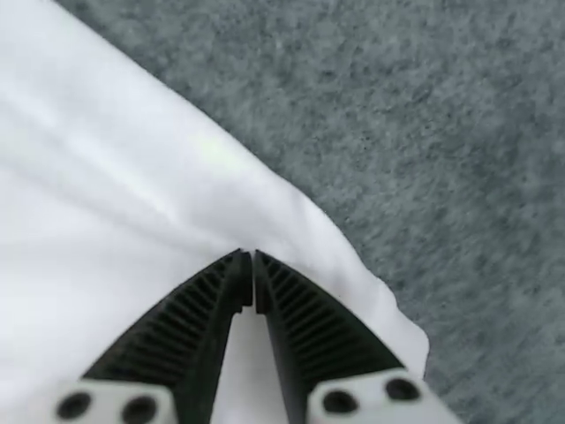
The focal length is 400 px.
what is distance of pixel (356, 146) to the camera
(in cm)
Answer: Around 12.0 cm
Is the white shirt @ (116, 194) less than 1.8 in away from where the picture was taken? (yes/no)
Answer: No
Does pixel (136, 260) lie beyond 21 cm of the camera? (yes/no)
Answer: No
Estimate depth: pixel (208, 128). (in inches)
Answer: Around 4.3 in
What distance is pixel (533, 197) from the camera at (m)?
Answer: Around 0.132 m
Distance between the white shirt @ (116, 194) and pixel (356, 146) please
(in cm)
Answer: Around 7.0 cm
